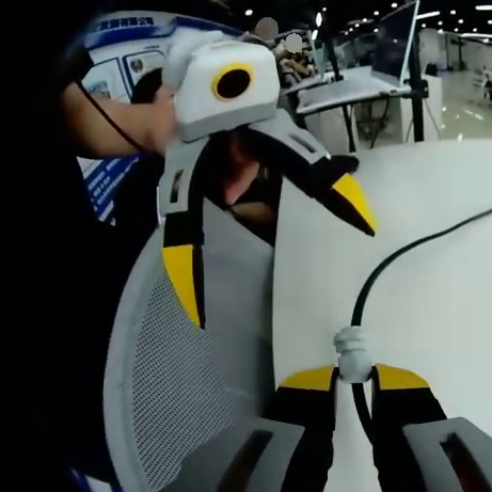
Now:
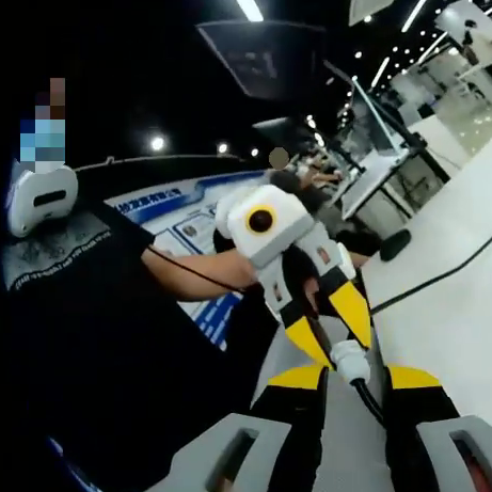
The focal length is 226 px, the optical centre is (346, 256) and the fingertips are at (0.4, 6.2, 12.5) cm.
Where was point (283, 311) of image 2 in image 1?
[170, 216]
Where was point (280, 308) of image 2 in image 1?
[168, 212]
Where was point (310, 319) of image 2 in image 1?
[195, 252]
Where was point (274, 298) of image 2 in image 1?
[169, 192]
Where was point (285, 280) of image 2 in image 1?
[192, 176]
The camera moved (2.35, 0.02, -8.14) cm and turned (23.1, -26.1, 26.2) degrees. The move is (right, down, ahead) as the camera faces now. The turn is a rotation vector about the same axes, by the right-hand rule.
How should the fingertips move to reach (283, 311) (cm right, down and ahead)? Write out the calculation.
Match in image 1: (170, 216)
Lens distortion: large, but it has little effect on this depth
Corrected for the turn = (170, 216) rotated by (-23.1, 26.1, -26.2) degrees = (311, 356)
Shift in y = 356 − 311 = 45 px
Pixels from centre = 356 − 256 = 100 px
Depth = (focal length × move down − pixels from centre × move ahead) / shift = (226 × 0.02 − 100 × (-8.14)) / 45 = (4.52 − (-814)) / 45 = 818.52 / 45 = 18.2 cm
Right of the camera ≈ -5.3 cm
Down from the camera ≈ 4.6 cm
From the fingertips = (right, down, depth) − fingertips = (-5.3, 4.6, 18.2) − (0.4, 6.2, 12.5) = (-5.7, -1.6, 5.7) cm
Between the fingers? no
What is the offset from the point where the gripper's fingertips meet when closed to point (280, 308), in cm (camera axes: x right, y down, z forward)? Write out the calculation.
Match in image 1: (168, 212)
Lens distortion: large, but it has little effect on this depth
Corrected for the turn = (168, 212) rotated by (-23.1, 26.1, -26.2) degrees = (308, 353)
Shift in y = 353 − 308 = 45 px
Pixels from centre = 353 − 256 = 97 px
Depth = (focal length × move down − pixels from centre × move ahead) / shift = (226 × 0.02 − 97 × (-8.14)) / 45 = (4.52 − (-789.58)) / 45 = 794.1 / 45 = 17.6 cm
Right of the camera ≈ -5.4 cm
Down from the camera ≈ 4.3 cm
From the fingertips = (right, down, depth) − fingertips = (-5.4, 4.3, 17.6) − (0.4, 6.2, 12.5) = (-5.8, -1.9, 5.1) cm
Between the fingers? no
